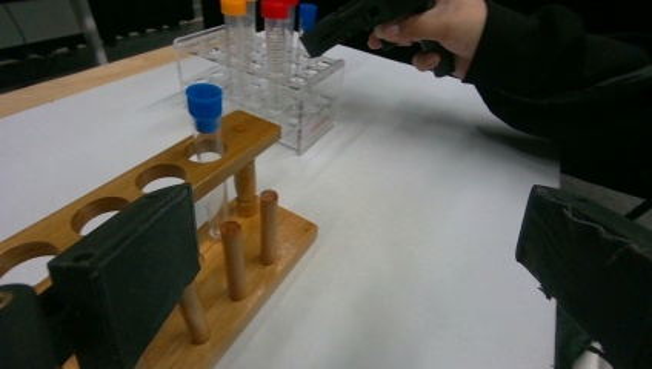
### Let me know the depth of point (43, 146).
11.8in

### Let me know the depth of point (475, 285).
9.2in

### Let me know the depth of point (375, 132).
14.8in

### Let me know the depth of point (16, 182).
10.4in

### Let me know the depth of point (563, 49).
11.3in

